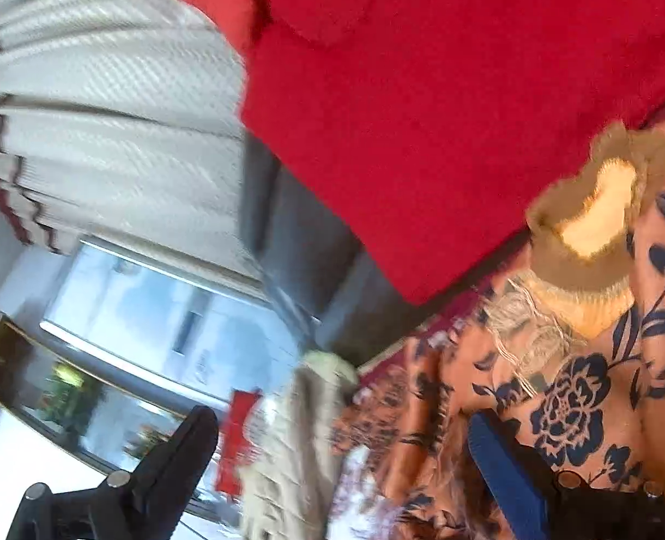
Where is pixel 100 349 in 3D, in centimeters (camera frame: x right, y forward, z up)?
(-99.3, 114.3, -30.2)

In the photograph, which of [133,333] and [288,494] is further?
[133,333]

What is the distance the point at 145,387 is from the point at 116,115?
3.431ft

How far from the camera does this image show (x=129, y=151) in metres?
0.892

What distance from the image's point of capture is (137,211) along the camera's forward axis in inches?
43.70

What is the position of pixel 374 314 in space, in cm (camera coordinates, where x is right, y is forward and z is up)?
(7.0, 55.0, -7.3)

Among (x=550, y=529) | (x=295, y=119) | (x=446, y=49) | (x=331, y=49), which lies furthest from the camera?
(x=295, y=119)

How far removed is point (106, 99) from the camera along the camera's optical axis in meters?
0.735

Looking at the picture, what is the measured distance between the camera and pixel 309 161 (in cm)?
49.4

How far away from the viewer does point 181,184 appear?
0.979 metres

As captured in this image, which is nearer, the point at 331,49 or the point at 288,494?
the point at 331,49

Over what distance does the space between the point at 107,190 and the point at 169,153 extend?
0.393m

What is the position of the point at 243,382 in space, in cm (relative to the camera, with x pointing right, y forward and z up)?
(-35.1, 122.4, -43.4)

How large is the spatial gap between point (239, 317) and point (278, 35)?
1127mm

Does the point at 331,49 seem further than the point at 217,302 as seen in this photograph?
No

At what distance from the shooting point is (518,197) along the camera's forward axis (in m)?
0.286

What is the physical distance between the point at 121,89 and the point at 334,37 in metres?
0.747

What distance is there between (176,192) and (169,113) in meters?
0.304

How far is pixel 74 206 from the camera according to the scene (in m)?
1.132

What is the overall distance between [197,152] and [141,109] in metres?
0.227

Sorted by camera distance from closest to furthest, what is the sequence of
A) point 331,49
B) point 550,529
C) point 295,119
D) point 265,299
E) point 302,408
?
point 550,529, point 331,49, point 295,119, point 302,408, point 265,299

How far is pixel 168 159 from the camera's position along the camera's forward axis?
35.50 inches

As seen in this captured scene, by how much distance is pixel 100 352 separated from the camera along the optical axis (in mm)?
1143
